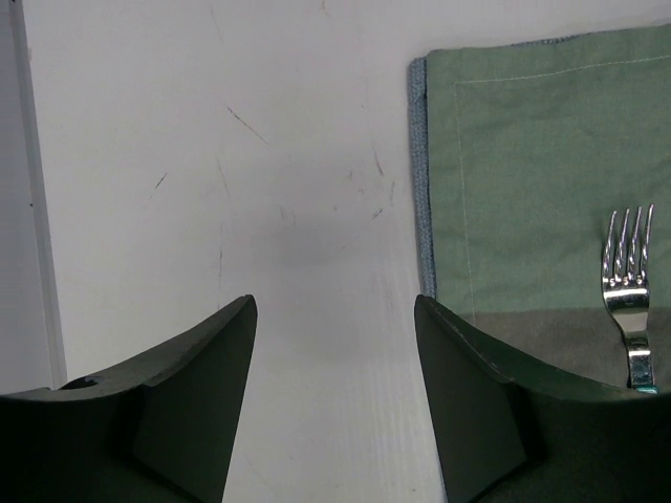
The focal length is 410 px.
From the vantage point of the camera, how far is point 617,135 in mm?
229

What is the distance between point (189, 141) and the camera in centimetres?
29.4

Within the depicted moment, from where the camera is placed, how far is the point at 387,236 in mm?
265

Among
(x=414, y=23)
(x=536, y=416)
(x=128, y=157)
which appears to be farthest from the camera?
(x=128, y=157)

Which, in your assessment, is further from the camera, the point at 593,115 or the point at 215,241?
the point at 215,241

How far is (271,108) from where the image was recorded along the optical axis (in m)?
0.280

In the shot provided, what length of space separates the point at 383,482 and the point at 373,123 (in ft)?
0.772

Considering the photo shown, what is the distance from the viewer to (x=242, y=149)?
285 mm

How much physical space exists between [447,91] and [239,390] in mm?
209

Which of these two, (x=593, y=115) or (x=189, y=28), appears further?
(x=189, y=28)

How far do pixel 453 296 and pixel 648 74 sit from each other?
0.162 m

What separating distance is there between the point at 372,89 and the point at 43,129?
263mm

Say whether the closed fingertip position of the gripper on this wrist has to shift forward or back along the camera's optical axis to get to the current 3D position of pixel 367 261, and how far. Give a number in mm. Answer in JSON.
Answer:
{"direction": "forward", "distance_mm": 119}

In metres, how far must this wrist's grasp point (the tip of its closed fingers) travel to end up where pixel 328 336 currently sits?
0.131

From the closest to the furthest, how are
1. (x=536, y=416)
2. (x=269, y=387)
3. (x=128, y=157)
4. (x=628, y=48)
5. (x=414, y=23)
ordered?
(x=536, y=416) < (x=628, y=48) < (x=414, y=23) < (x=269, y=387) < (x=128, y=157)

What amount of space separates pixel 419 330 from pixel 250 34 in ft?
0.802

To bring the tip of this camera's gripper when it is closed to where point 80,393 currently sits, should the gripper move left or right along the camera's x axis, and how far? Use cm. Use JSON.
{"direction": "left", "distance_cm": 3.8}

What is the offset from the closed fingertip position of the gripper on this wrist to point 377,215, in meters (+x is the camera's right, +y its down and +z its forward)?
(0.027, -0.045, 0.116)

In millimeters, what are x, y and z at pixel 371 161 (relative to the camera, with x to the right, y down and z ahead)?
(21, -62, 266)

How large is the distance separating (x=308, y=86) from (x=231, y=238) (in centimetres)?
11.6

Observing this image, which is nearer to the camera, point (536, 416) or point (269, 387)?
point (536, 416)

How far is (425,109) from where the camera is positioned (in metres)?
0.255

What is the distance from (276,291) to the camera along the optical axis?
0.927ft

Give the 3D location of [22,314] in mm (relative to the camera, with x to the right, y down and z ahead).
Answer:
(-280, 50, 360)

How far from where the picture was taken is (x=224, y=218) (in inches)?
11.40

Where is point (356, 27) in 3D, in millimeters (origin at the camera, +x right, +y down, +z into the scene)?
(12, -150, 265)

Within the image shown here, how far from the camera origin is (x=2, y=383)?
0.339 meters
